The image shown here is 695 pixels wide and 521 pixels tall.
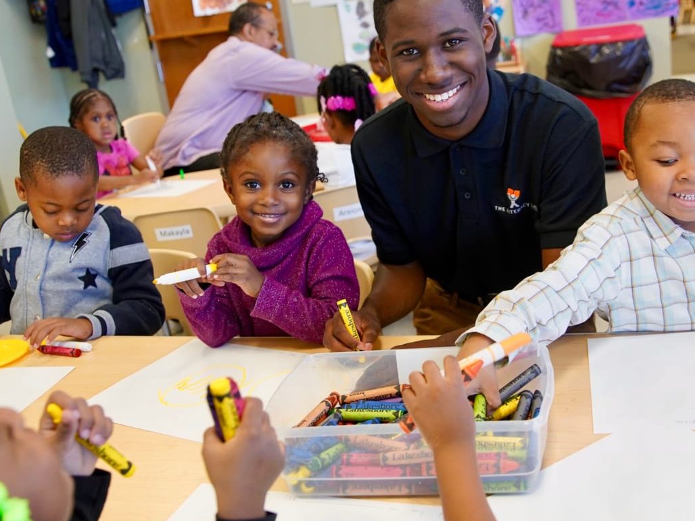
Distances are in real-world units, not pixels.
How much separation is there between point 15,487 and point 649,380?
0.89 m

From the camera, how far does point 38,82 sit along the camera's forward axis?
6046mm

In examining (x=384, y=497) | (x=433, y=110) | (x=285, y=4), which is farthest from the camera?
(x=285, y=4)

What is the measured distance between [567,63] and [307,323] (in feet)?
13.2

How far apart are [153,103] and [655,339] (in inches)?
223

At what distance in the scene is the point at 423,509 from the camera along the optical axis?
953 mm

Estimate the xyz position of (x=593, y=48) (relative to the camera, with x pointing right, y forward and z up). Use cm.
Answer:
(154, 486, 133)

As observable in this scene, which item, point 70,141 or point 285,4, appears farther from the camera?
point 285,4

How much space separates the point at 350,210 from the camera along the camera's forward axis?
2558mm

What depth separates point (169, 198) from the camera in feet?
9.63

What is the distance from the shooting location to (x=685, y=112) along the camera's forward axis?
4.28ft

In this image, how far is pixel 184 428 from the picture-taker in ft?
4.06

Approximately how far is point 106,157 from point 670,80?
9.26ft

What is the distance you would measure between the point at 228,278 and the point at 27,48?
17.1ft

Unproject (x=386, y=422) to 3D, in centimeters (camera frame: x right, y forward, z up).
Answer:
(5, 108, -22)

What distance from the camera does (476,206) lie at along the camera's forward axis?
5.33 ft

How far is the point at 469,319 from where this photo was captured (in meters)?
1.86

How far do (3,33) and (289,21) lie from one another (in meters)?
1.98

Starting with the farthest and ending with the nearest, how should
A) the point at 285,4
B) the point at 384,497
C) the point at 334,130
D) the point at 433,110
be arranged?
the point at 285,4 > the point at 334,130 > the point at 433,110 > the point at 384,497

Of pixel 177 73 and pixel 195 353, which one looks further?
pixel 177 73

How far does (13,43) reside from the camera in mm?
5803

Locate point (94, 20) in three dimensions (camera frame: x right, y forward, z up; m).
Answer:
(-1.79, 5.79, 1.71)

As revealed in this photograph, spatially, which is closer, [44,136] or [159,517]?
[159,517]
